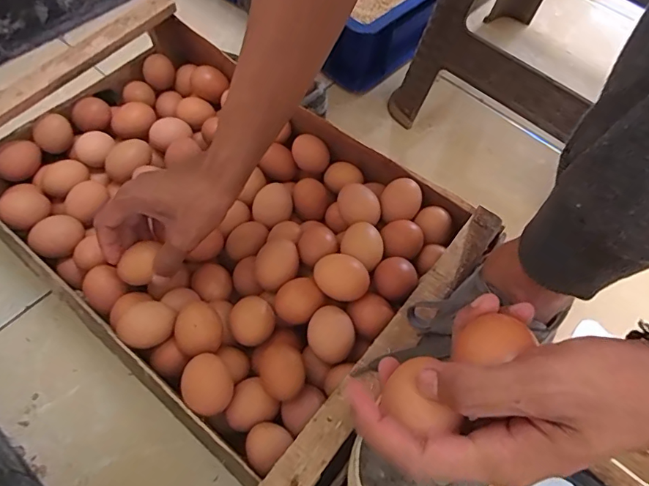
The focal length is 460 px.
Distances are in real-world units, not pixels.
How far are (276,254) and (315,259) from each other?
0.039 meters

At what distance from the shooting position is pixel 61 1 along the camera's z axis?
2.491 feet

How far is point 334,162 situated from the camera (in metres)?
0.551

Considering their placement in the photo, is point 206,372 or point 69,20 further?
point 69,20

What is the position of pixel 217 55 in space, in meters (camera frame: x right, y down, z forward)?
(-0.139, -0.242, 0.597)

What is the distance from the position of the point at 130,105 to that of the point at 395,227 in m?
0.371

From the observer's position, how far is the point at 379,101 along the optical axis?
79.7cm

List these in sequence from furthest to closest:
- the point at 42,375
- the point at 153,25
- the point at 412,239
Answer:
the point at 153,25
the point at 42,375
the point at 412,239

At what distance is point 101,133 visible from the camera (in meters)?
0.550

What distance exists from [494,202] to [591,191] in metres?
0.534

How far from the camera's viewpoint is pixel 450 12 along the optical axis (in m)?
0.582

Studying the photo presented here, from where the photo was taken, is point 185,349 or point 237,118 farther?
point 185,349

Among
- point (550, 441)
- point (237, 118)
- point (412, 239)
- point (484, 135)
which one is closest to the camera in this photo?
point (550, 441)

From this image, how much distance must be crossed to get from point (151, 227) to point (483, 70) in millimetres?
449

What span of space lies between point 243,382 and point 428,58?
49.7 cm

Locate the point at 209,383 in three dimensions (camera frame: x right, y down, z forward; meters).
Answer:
(-0.096, 0.117, 0.382)

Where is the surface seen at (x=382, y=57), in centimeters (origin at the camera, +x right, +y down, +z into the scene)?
(9.2, -29.7, 73.6)

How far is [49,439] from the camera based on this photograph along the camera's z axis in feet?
1.599

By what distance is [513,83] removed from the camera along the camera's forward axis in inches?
22.69

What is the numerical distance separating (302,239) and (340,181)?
0.115m

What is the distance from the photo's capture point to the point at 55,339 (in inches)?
21.25

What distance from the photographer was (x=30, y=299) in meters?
0.559
